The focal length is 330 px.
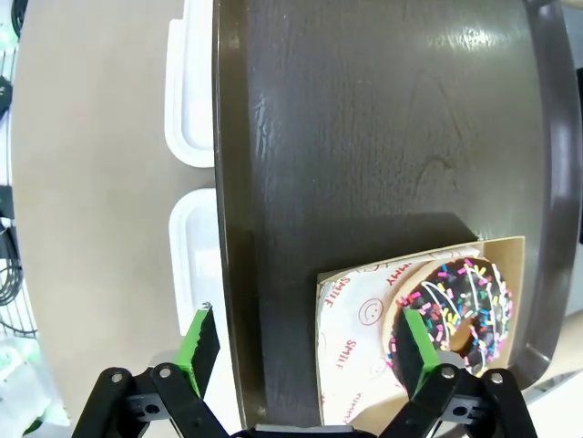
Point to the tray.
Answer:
(364, 137)

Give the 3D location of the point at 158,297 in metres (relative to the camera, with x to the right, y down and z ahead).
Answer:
(-0.176, 0.092, 0.398)

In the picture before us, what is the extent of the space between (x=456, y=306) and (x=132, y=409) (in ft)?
0.523

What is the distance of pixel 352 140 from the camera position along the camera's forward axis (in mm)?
169

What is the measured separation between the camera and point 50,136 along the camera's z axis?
33.4cm

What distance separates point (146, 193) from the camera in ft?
1.226

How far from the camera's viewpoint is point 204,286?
39.8 centimetres

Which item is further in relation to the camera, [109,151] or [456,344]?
[109,151]

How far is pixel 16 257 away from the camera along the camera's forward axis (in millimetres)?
463

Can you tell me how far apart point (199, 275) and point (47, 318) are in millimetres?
251

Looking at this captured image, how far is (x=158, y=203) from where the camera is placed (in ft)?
1.241

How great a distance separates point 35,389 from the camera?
1.539 feet

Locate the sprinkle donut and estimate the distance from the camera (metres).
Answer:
(455,311), 0.161 metres

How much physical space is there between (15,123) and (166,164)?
0.789 feet

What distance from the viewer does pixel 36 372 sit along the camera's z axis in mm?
496

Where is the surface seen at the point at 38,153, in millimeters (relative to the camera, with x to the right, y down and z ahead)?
(-334, -95, 334)

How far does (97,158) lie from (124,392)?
14.14 inches

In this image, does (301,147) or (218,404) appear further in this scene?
(218,404)

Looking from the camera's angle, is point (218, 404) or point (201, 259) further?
point (218, 404)
